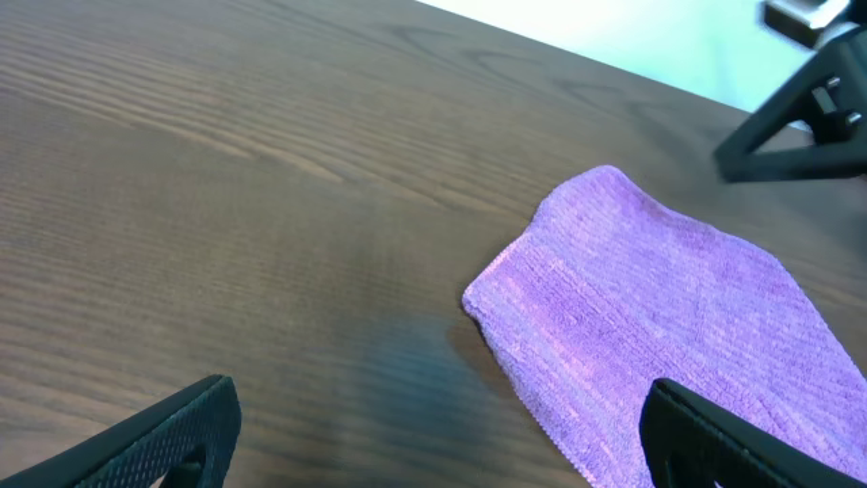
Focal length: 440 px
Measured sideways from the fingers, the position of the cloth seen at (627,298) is 13.6 cm to the right.
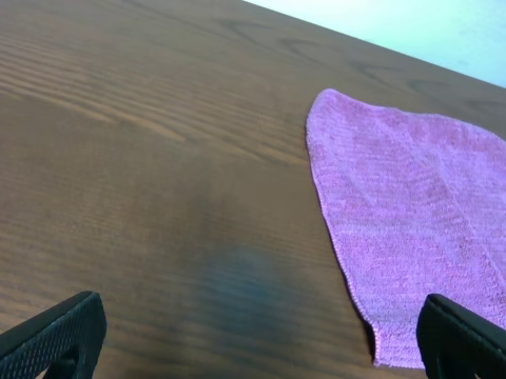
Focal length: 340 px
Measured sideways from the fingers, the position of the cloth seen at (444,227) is 17.4 cm to the right.
